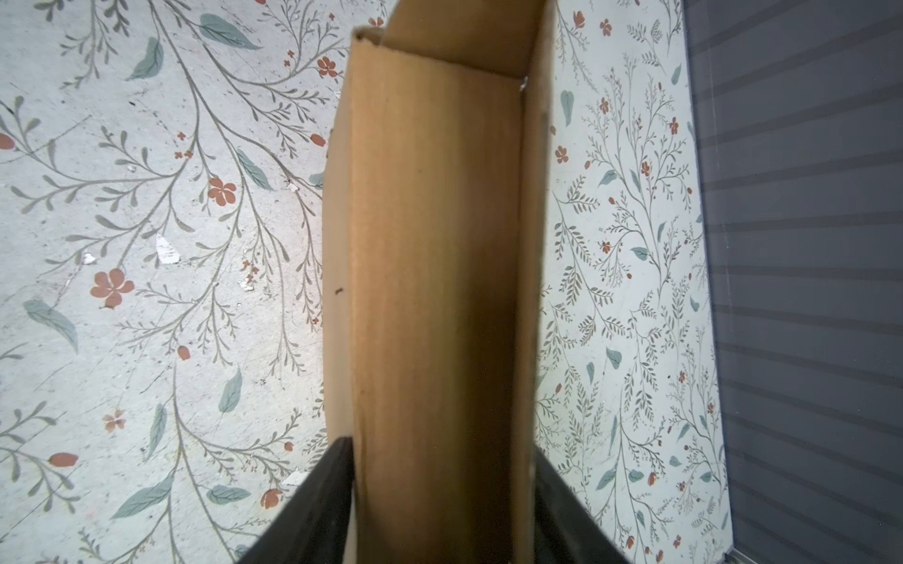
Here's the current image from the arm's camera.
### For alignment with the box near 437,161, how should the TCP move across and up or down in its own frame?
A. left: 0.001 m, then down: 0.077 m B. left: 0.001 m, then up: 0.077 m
B

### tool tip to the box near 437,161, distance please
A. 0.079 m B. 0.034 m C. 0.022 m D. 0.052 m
A

